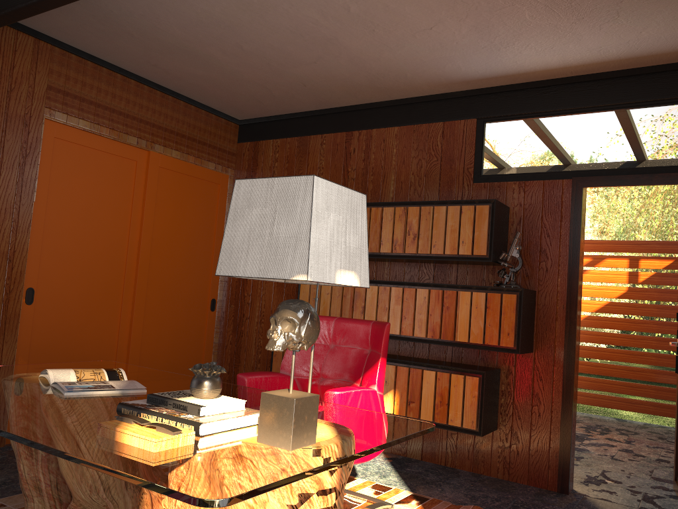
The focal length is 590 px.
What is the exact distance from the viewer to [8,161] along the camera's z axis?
3.57 metres

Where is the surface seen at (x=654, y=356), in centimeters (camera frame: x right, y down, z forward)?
(332, 107, 618)

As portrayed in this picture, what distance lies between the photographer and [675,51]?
10.8 feet

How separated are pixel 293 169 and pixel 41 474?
3.19 meters

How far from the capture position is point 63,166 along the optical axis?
12.9ft

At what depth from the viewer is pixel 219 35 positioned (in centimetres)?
354

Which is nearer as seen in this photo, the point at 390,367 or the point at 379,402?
the point at 379,402

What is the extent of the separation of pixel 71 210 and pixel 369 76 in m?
2.22

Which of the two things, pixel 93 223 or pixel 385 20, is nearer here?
pixel 385 20

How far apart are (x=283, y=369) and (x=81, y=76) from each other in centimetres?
246

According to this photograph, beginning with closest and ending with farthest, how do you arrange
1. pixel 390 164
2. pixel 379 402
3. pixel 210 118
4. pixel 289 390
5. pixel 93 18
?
pixel 289 390 < pixel 379 402 < pixel 93 18 < pixel 390 164 < pixel 210 118

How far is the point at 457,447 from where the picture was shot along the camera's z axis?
3.90 meters

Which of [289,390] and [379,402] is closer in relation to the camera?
[289,390]

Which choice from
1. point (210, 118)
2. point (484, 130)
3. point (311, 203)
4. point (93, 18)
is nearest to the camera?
point (311, 203)

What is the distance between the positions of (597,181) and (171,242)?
3.14m

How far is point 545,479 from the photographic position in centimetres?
359

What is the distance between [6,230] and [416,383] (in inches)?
106

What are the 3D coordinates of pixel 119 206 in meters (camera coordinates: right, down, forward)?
(-1.61, -0.35, 4.30)

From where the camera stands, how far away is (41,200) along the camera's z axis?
149 inches

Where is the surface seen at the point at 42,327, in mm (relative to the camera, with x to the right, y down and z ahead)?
(-1934, 473, 3834)

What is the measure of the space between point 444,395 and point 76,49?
3295 mm

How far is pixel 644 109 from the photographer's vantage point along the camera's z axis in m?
3.53

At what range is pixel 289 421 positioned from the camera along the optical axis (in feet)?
5.25
